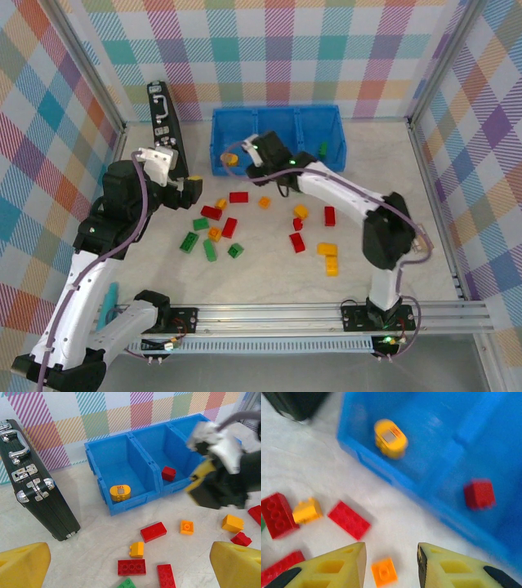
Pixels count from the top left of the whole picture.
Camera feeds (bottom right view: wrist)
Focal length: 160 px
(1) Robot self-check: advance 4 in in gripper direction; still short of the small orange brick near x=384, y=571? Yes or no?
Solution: no
